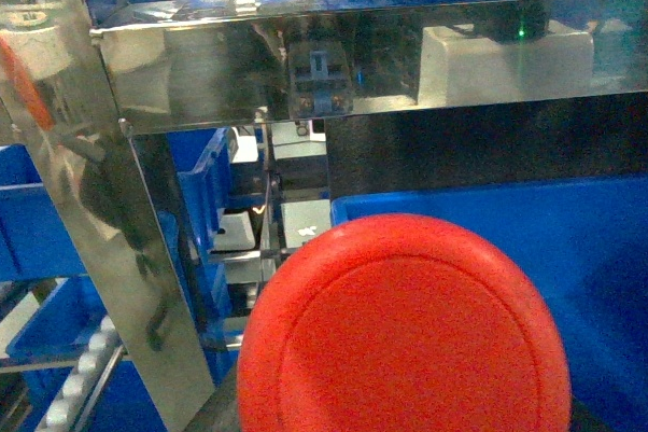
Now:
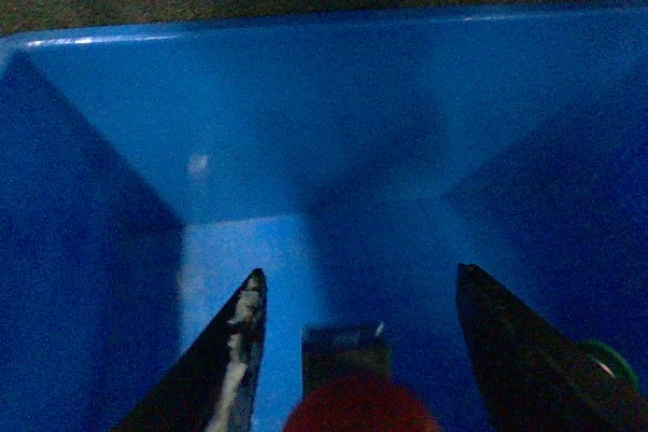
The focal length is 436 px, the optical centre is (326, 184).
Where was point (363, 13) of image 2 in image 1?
[509, 184]
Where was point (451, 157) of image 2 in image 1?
[567, 267]
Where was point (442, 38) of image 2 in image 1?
[555, 195]
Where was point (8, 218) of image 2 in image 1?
hidden
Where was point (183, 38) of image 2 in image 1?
[421, 200]
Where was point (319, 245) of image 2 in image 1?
hidden
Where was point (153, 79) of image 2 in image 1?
hidden
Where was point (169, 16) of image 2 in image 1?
[410, 190]
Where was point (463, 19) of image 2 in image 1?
[565, 185]
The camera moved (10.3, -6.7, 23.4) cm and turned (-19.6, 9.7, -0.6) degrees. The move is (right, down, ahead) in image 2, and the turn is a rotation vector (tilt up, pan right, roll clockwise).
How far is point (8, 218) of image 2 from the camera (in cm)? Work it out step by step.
In image 1: hidden, so can't triangulate
Depth by eye ≈ 19.7 cm
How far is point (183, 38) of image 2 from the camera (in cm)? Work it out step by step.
In image 1: (421, 200)
Lens distortion: small
Corrected for the turn = (421, 200) rotated by (19.6, -9.7, 0.6) degrees = (348, 48)
Disparity in x = 348 - 183 = 165 px
Pixels from centre = 348 - 326 = 22 px
Depth = (focal length × move right - pixels from centre × move ahead) / disparity = (436 × 10.3 - 22 × 23.4) / 165 = (4490.8 - 514.8) / 165 = 3976 / 165 = 24.1 cm
